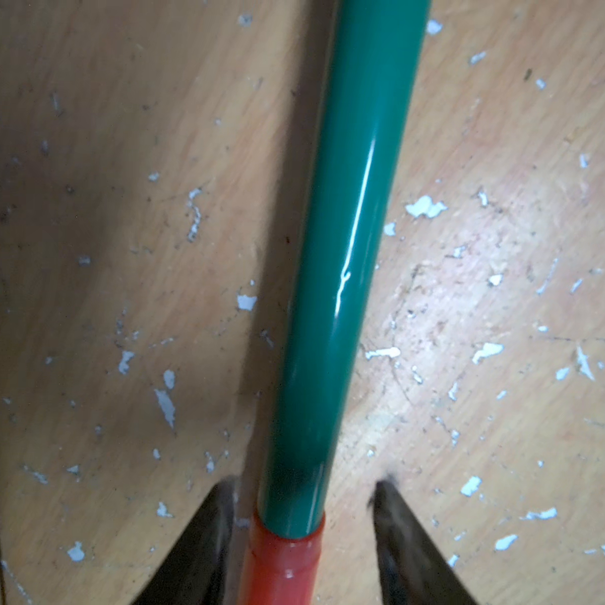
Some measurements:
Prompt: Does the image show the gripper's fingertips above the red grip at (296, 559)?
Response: Yes.

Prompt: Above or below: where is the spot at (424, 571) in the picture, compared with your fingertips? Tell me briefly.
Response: In the picture, the spot at (424, 571) is below the fingertips.

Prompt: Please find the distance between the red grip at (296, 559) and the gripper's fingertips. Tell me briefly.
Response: Around 28 mm to the red grip at (296, 559).

